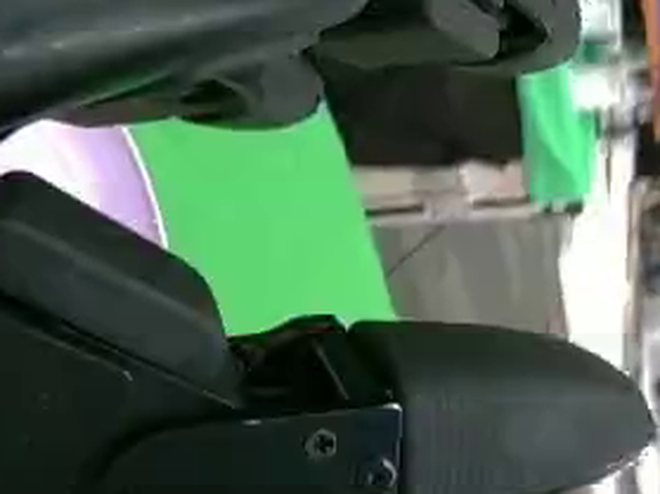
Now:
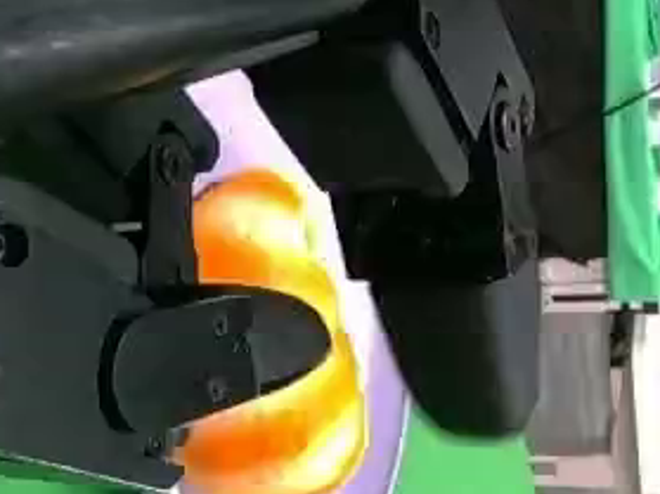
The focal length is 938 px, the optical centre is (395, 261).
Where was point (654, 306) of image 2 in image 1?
[578, 205]
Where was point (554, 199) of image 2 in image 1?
[464, 102]
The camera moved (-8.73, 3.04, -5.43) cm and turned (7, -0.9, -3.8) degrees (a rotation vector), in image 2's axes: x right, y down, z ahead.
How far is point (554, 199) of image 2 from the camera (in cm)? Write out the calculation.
Match in image 1: (464, 102)
Lens distortion: small
With the camera's turn undone = (464, 102) rotated by (-7, 0.9, 3.8) degrees = (484, 223)
Shift in x = 484 − 554 = -70 px
Pixels from centre = 484 − 395 = 89 px
Depth = (focal length × move right − pixels from centre × move ahead) ÷ shift = (938 × (-8.73) − 89 × (-5.43)) ÷ (-70) = (-8188.74 − (-483.27)) ÷ (-70) = -7705.47 ÷ (-70) = 110.1 cm
